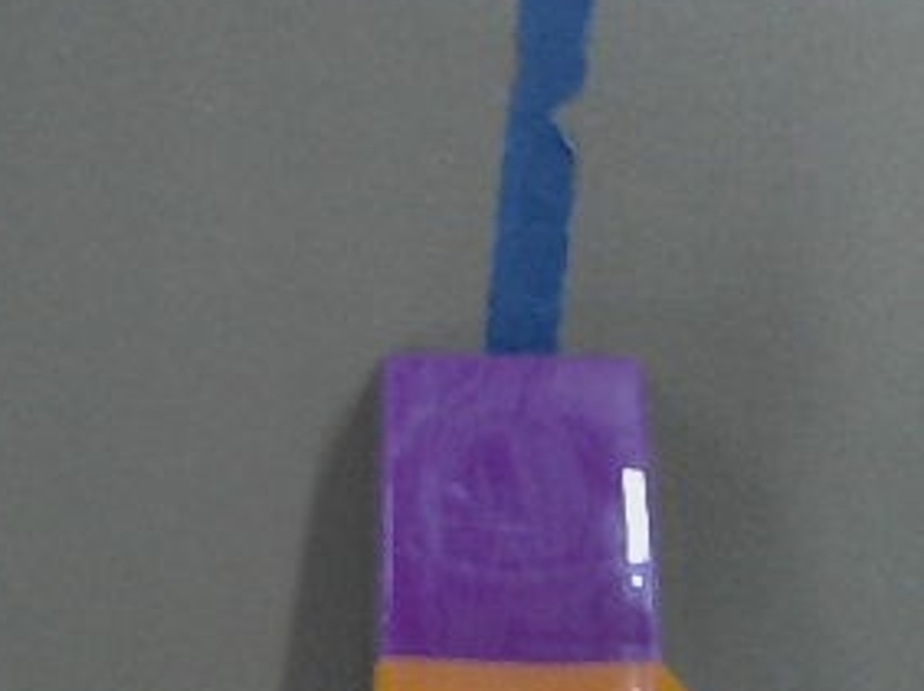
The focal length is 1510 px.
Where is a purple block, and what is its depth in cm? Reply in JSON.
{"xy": [516, 483], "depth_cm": 17.3}
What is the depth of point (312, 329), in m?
0.200
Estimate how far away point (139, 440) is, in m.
0.200
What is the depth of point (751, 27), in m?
0.200
